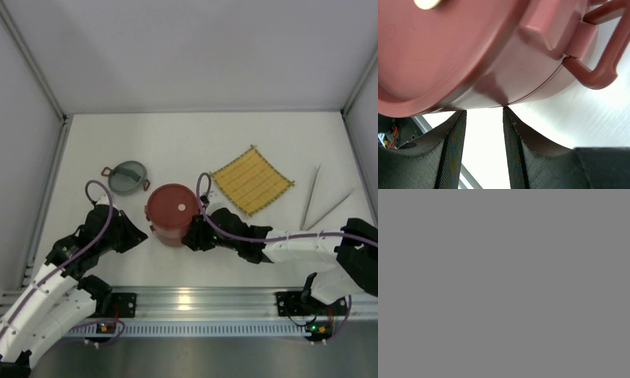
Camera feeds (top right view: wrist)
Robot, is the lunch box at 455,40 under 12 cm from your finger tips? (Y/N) Y
